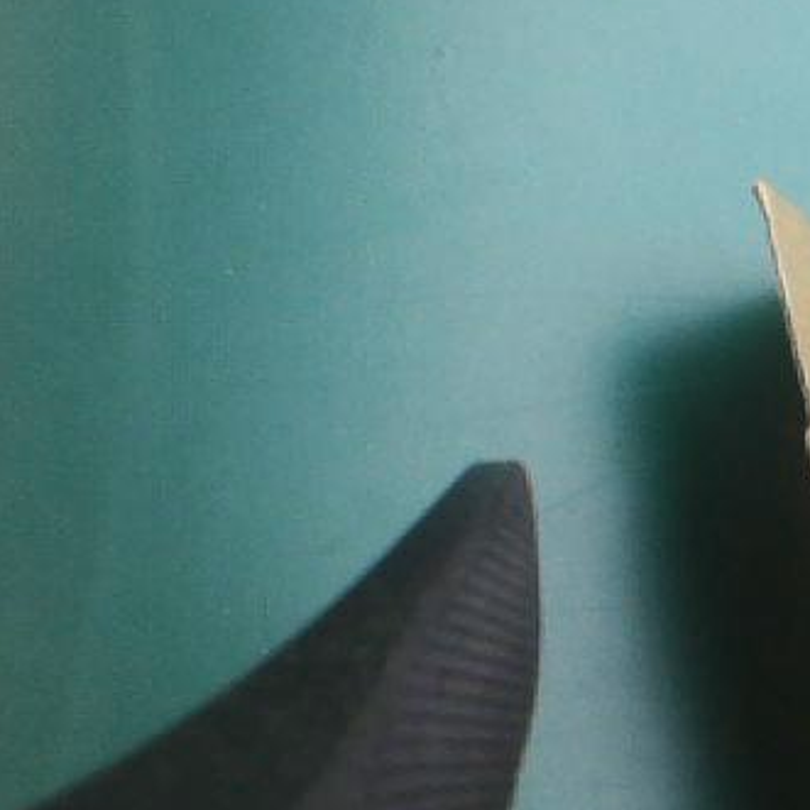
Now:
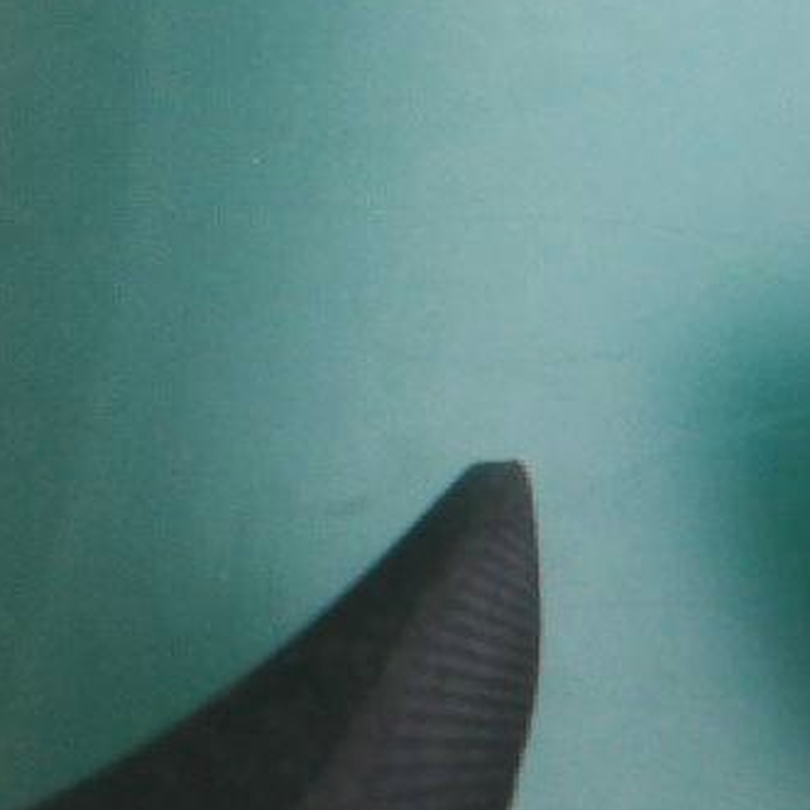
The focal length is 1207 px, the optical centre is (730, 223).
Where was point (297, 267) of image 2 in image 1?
[270, 353]
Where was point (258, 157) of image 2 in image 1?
[232, 266]
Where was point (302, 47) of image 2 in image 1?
[262, 172]
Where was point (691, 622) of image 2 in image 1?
[628, 622]
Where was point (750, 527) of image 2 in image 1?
[675, 538]
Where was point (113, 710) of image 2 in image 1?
[142, 728]
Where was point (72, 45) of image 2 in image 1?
[73, 190]
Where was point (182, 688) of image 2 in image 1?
[198, 707]
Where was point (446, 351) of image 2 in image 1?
[401, 411]
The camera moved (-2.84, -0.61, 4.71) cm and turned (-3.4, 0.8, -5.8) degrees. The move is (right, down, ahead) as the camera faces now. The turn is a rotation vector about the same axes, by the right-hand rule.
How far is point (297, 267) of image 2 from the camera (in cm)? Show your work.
Match in image 1: (270, 353)
Lens distortion: small
Without the rotation = (270, 353) rotated by (3.4, -0.8, 5.8) degrees = (245, 234)
Shift in x = 245 - 297 = -52 px
Pixels from centre = 245 - 730 = -485 px
Depth = (focal length * move right - pixels from centre * move ahead) / shift = (1207 * (-2.84) - (-485) * 4.71) / (-52) = (-3427.88 - (-2284.35)) / (-52) = -1143.53 / (-52) = 22.0 cm
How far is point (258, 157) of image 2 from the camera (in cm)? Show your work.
Match in image 1: (232, 266)
Lens distortion: small
Without the rotation = (232, 266) rotated by (3.4, -0.8, 5.8) degrees = (214, 143)
Shift in x = 214 - 258 = -44 px
Pixels from centre = 214 - 730 = -516 px
Depth = (focal length * move right - pixels from centre * move ahead) / shift = (1207 * (-2.84) - (-516) * 4.71) / (-44) = (-3427.88 - (-2430.36)) / (-44) = -997.52 / (-44) = 22.7 cm
